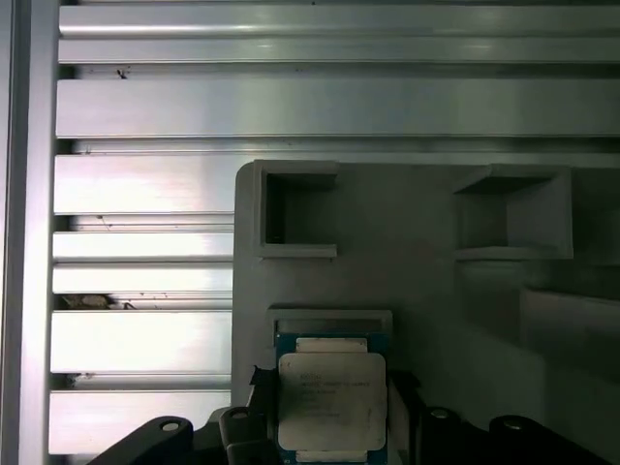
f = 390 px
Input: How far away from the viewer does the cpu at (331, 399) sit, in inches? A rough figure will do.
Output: Approximately 6 inches
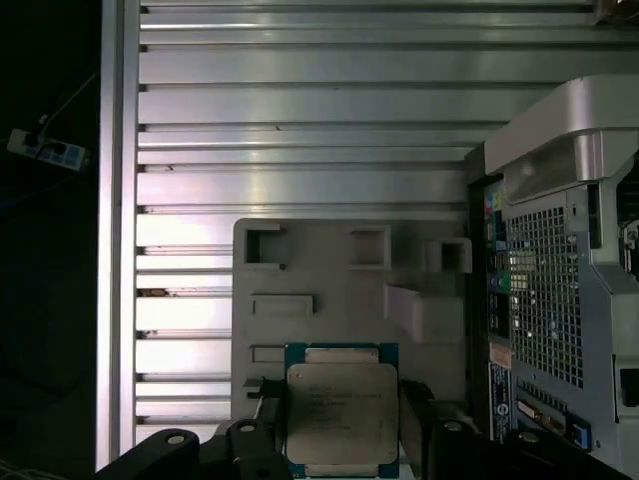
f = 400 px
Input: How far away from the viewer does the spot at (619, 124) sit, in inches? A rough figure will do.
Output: Approximately 8 inches
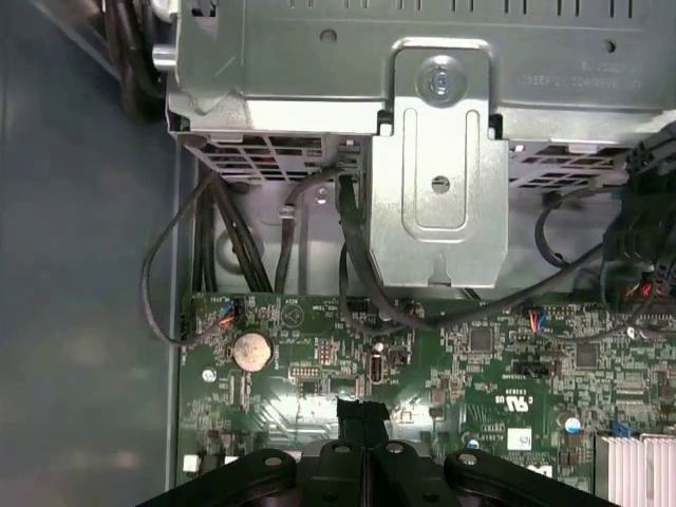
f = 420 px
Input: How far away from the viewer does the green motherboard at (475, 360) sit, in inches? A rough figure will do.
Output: Approximately 9 inches
